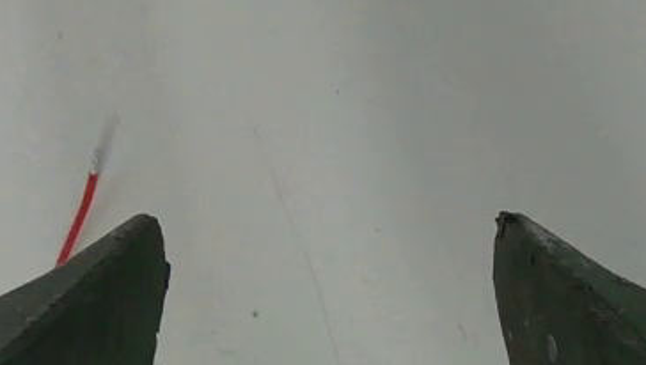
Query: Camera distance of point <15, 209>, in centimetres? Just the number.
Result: 50.0
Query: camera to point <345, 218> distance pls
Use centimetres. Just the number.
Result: 37.7
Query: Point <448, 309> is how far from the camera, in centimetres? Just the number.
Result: 35.0
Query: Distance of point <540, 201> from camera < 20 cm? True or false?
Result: False
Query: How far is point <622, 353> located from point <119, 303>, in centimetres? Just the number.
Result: 7.0
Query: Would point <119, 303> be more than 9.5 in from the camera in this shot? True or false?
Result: False
